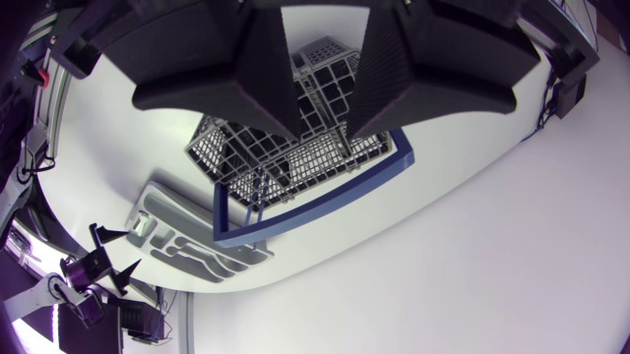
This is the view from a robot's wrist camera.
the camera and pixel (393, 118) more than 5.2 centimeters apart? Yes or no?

yes

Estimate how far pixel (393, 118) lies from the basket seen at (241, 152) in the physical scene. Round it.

21 centimeters

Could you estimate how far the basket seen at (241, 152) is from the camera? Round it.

24 centimeters

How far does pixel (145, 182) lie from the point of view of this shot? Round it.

36 centimeters

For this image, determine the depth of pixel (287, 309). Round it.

77 centimeters

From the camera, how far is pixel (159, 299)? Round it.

103 centimeters

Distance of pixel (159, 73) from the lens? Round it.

4 centimeters

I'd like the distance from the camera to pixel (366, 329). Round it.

57 centimeters

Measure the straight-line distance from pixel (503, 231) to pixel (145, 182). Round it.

89 centimeters

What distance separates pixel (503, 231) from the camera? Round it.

47 centimeters

